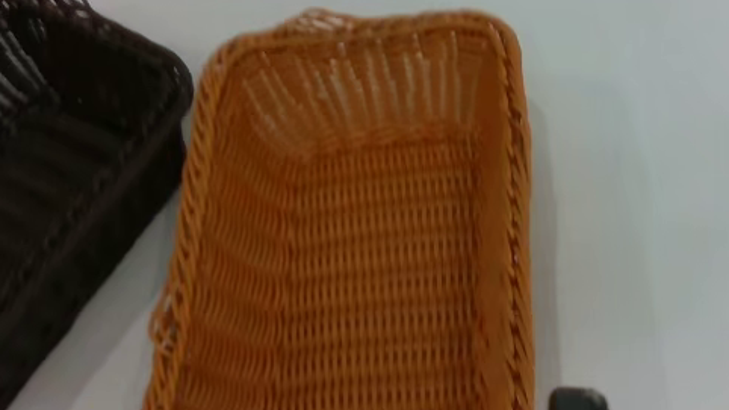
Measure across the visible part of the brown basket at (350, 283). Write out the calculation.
True size ≈ 19.5 cm
Edges: (170, 273), (530, 282)
Size in the image = √((530 − 170)² + (282 − 273)²) = 360 px
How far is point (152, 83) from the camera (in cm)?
59.2
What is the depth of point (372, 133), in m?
0.617
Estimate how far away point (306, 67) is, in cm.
58.0
